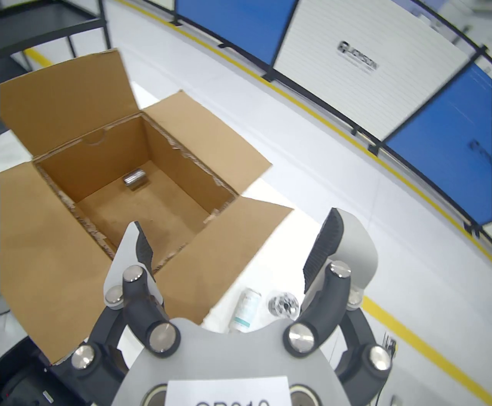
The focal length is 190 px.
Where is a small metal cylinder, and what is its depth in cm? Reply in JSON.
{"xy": [134, 179], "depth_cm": 46.7}
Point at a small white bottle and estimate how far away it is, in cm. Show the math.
Position in the image: (246, 309)
Endpoints: (235, 308), (255, 316)
Size in the image = √((255 − 235)² + (316 − 308)²) = 22 px
True size ≈ 4.6 cm
Distance from the camera = focal length × true size ÷ size in the image = 190 × 4.6 ÷ 22 = 39.7 cm
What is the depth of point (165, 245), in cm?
43.5
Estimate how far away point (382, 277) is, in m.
1.286
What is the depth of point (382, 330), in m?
1.092
